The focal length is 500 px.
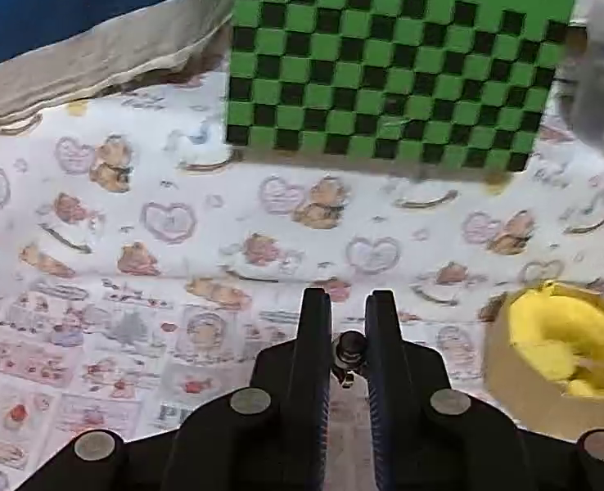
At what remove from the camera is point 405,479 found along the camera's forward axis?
7.1 cm

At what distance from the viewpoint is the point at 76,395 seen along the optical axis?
0.275 meters

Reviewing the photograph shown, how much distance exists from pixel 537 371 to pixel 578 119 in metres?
0.192

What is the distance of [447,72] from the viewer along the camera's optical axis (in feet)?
0.765

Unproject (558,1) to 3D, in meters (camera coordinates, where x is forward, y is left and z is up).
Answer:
(0.207, -0.129, 0.120)

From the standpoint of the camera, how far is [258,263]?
32.7 centimetres

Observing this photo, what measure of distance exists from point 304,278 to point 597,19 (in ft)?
0.911

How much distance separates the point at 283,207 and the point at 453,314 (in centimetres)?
15.6

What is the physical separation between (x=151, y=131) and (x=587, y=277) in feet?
1.078

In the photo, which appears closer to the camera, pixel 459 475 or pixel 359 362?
pixel 459 475

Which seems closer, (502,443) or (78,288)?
(502,443)

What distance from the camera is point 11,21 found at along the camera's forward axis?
222mm

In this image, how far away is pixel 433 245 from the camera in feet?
1.052

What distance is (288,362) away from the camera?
0.099m

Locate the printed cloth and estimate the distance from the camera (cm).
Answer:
[33,364], 28.9 cm

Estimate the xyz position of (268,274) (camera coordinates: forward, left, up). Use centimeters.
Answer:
(33.4, 2.3, -1.9)

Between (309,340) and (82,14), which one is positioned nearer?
(309,340)

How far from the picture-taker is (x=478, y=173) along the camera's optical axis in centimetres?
29.2
